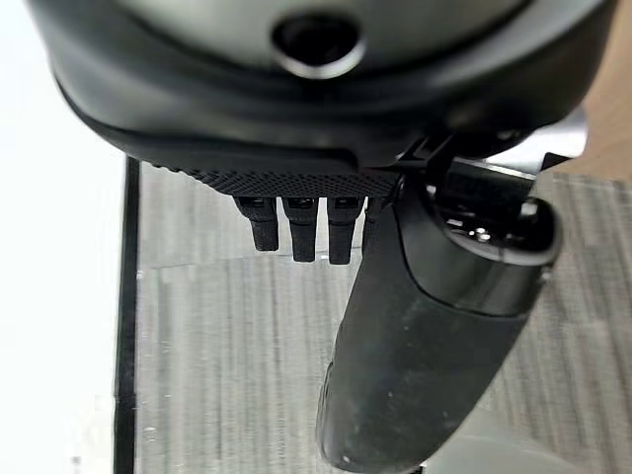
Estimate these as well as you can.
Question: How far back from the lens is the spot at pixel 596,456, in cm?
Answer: 50.7 cm.

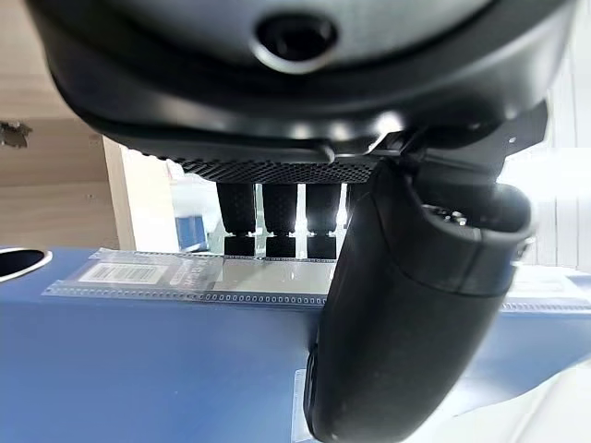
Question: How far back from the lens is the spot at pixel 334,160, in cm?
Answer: 7.2 cm.

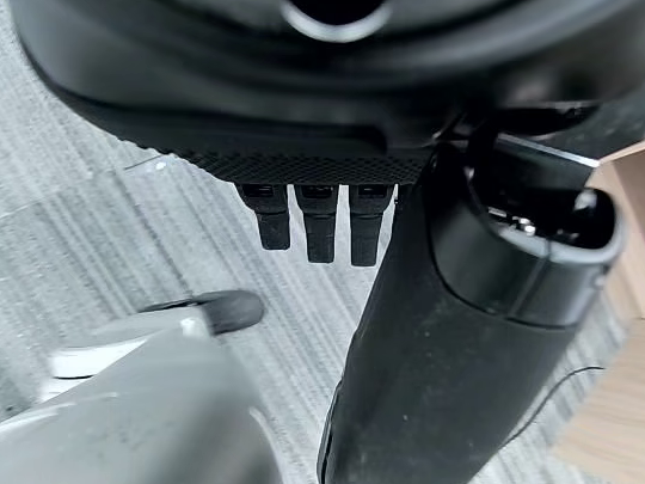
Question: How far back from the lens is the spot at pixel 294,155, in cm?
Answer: 7.3 cm.

